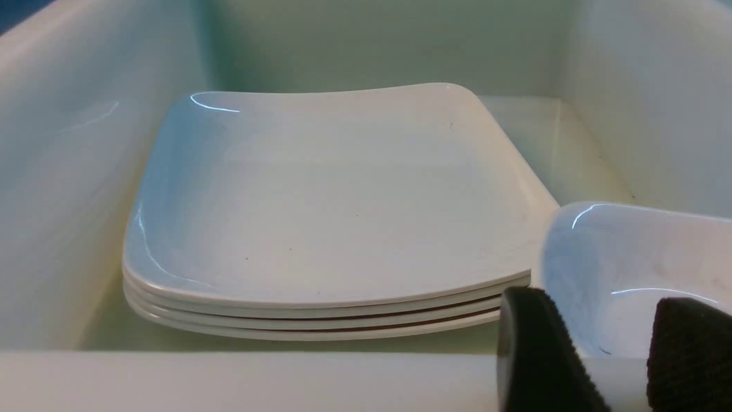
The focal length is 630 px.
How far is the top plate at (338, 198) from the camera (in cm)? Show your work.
True size ≈ 23.3 cm
Opposite edges: (134, 204), (545, 189)
Size in pixels = √((545 - 134)² + (204 - 189)²) = 411 px
Distance = focal length × true size / size in pixels = 630 × 23.3 / 411 = 35.7 cm
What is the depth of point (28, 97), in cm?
29.0
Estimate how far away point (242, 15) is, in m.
0.543
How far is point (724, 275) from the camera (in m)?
0.265
